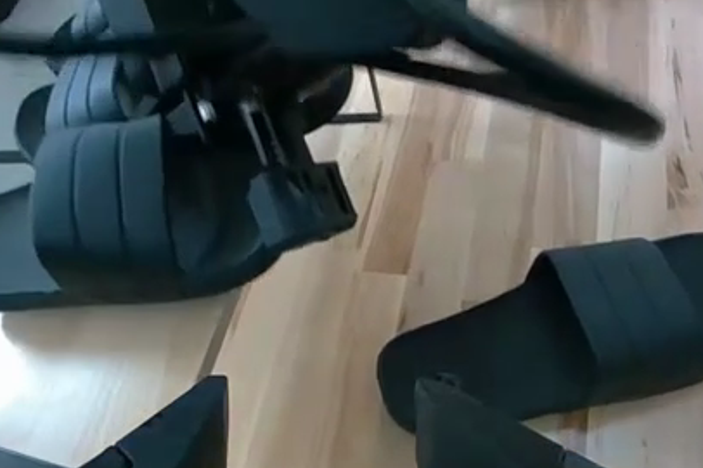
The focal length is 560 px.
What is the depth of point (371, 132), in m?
0.56
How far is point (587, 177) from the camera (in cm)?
45.3
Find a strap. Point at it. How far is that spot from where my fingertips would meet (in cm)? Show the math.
Where the fingertips would meet: at (331, 406), depth ≈ 11.0 cm
Strap: at (624, 288), depth ≈ 33.7 cm
Forward = object depth − fingertip depth = 33.7 − 11.0 = 22.7 cm
Right of the fingertips ≈ 19.9 cm
Down from the fingertips ≈ -3.1 cm
Distance = √(forward² + right² + down²) = √(22.7² + 19.9² + (-3.1)²) = 30.3 cm
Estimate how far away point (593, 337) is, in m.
0.33
